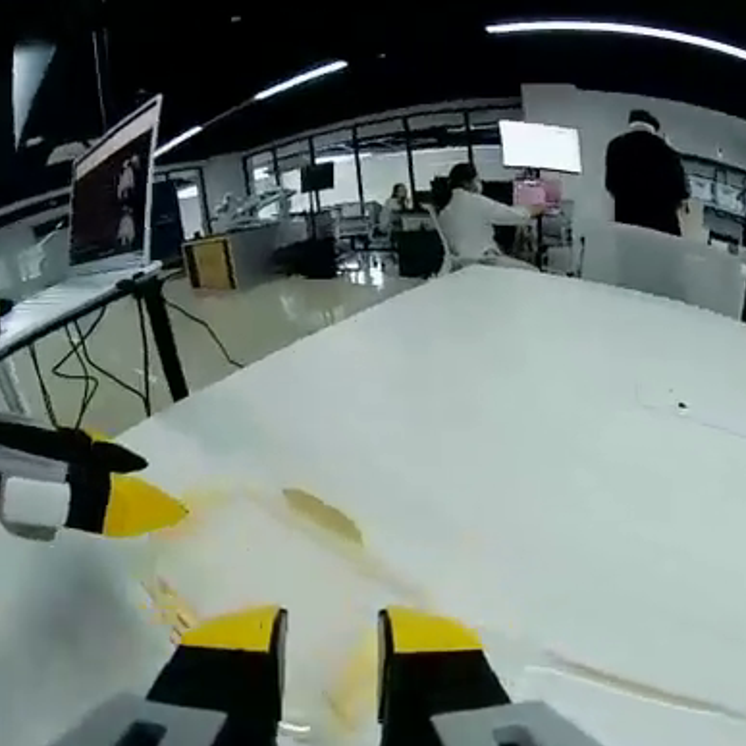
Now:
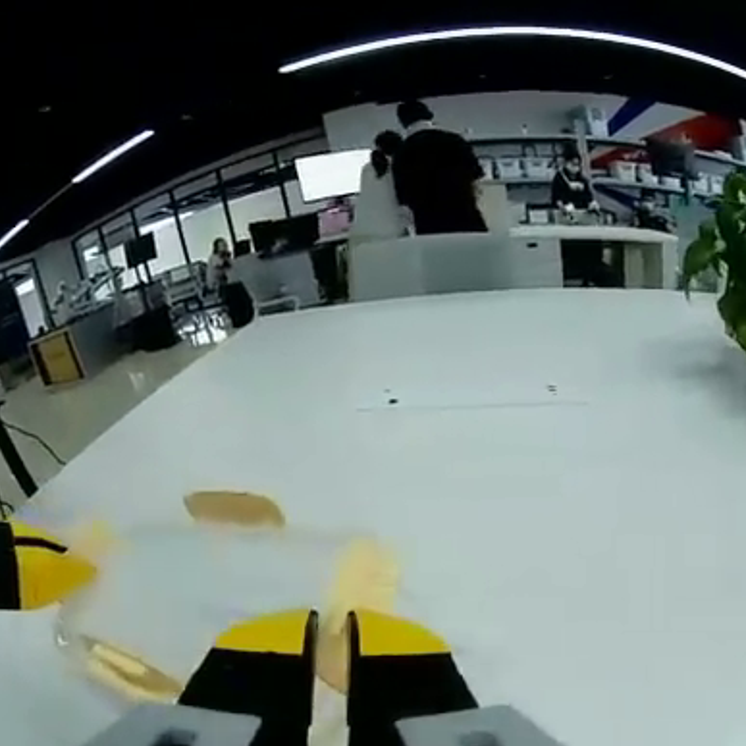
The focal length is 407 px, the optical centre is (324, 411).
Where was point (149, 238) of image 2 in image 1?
[328, 167]
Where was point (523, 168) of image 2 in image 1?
[714, 193]
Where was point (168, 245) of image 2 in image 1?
[345, 180]
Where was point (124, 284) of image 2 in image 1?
[292, 208]
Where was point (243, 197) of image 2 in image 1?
[426, 150]
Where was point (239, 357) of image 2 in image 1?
[467, 300]
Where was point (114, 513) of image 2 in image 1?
[340, 452]
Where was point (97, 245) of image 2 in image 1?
[269, 166]
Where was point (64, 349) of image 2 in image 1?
[219, 257]
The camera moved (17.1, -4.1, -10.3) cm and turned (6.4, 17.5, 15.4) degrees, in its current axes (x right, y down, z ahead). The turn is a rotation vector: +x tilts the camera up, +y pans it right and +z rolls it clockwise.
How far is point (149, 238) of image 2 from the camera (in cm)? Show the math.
Match in image 1: (328, 167)
Lens distortion: too large to triangulate
Depth ~ 381.1 cm
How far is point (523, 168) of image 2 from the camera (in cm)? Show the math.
Match in image 1: (714, 193)
Lens distortion: too large to triangulate
Depth ~ 354.3 cm
